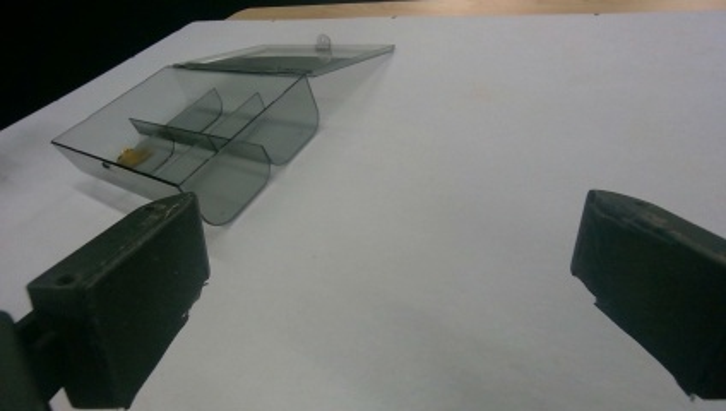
Estimate depth: the point at (437,69).
1: 851mm
2: 318mm
3: 520mm
4: 1393mm
2
What's the depth of the point at (88,355) in this frame?
1: 84mm
2: 26mm
3: 38mm
4: 57mm
4
What's the as-the-crow-flies distance from the point at (437,69) to the point at (562,88)?
1: 101mm
2: 60mm
1
